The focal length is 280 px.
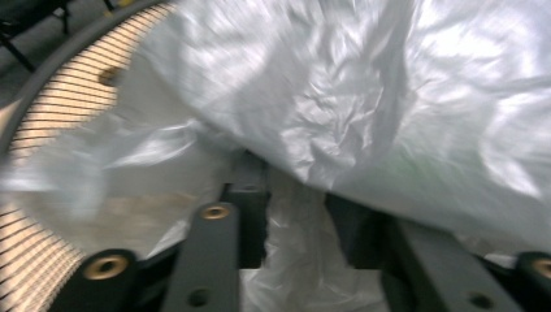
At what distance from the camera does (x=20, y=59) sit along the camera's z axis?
0.953m

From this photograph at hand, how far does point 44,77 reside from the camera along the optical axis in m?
0.113

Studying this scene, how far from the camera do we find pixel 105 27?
0.137 metres

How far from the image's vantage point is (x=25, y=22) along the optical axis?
91.5 centimetres
